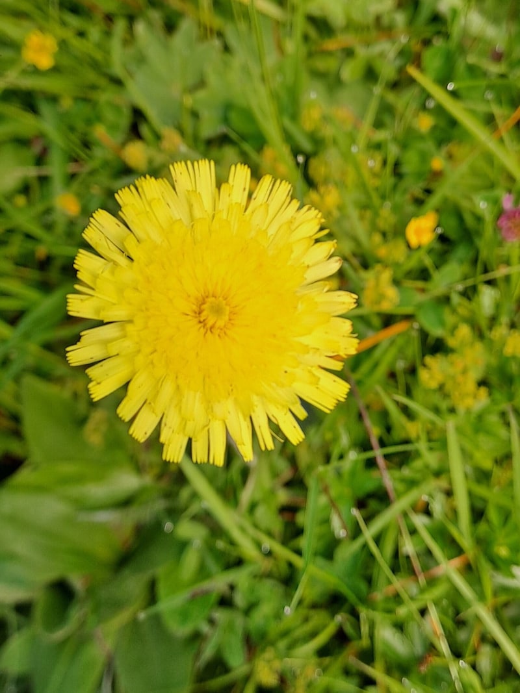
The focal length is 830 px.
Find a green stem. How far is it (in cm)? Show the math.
Pixel: (219, 510)
Opposite edges: (183, 458), (258, 560)
Apparent size = √((258 − 183)² + (560 − 458)²) = 127 px
Real size ≈ 1.6 cm
Depth = focal length × real size / apparent size = 830 × 1.6 / 127 = 10.5 cm
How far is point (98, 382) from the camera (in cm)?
9.1
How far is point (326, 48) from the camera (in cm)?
11.6
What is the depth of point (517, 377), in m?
0.107
